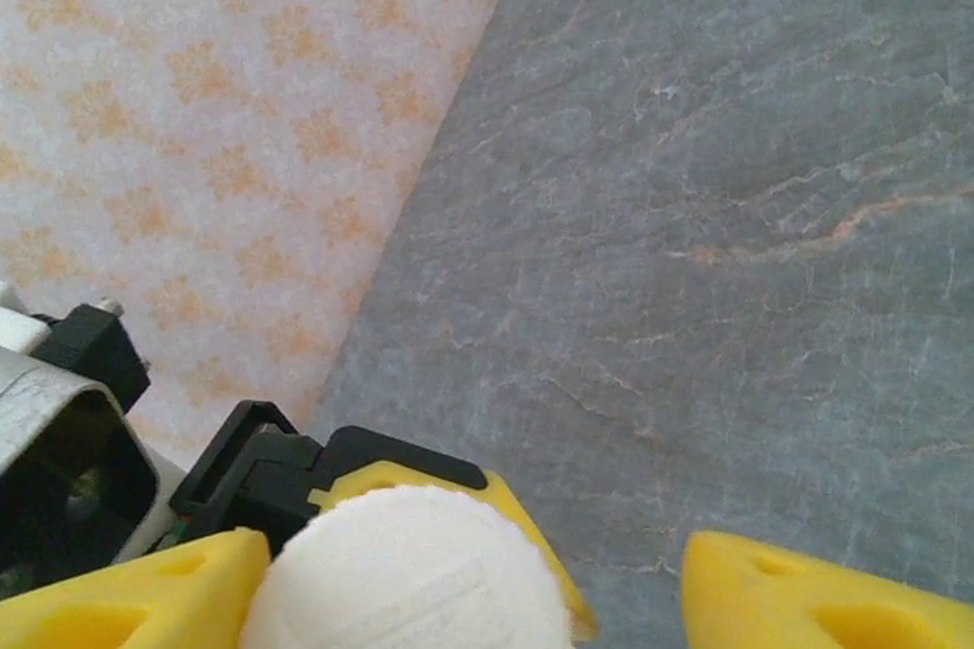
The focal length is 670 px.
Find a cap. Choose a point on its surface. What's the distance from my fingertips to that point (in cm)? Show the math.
Where the fingertips would meet: at (479, 563), depth ~ 9.3 cm
Cap: at (405, 608), depth ~ 8.3 cm
Forward = object depth - fingertip depth = 8.3 - 9.3 = -1.0 cm
Right of the fingertips ~ -0.9 cm
Down from the fingertips ~ 0.2 cm
Total distance = sqrt(forward**2 + right**2 + down**2) = sqrt((-1.0)**2 + (-0.9)**2 + 0.2**2) = 1.4 cm
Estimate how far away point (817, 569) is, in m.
0.077
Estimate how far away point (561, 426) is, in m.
0.409
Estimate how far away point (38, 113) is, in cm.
56.3
